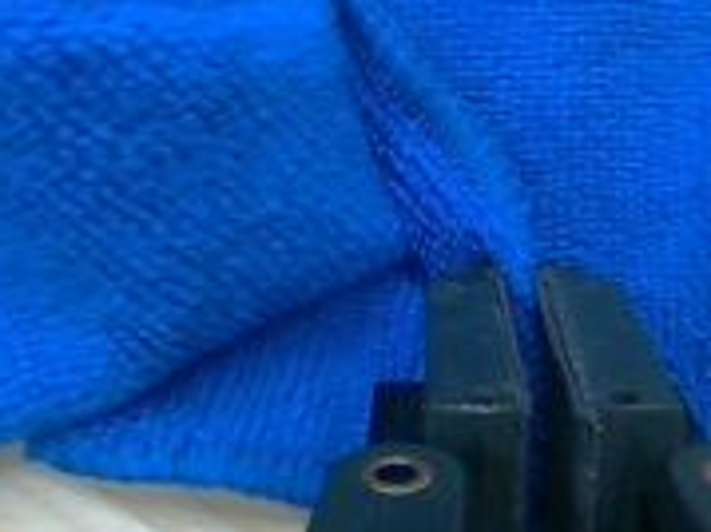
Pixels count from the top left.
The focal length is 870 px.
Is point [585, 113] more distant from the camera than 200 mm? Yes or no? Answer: No.
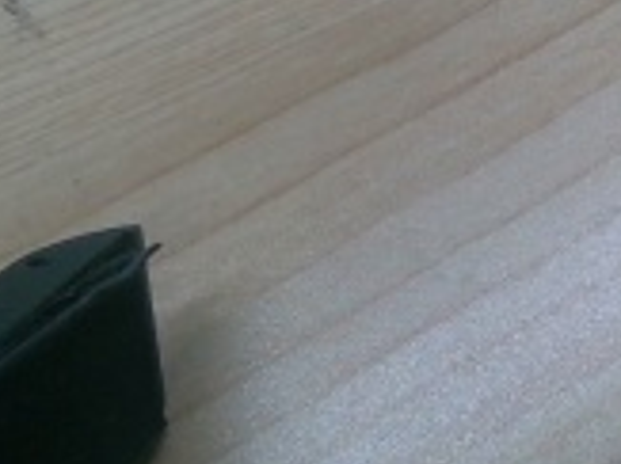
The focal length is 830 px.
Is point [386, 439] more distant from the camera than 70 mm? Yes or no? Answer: Yes.
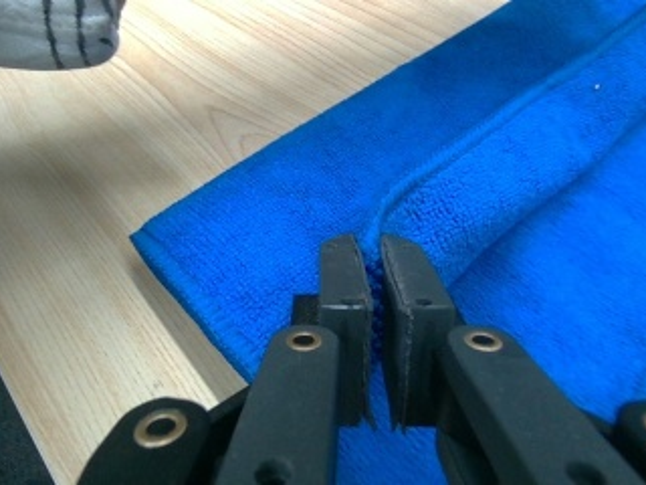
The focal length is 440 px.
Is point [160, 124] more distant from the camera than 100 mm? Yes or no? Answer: Yes.
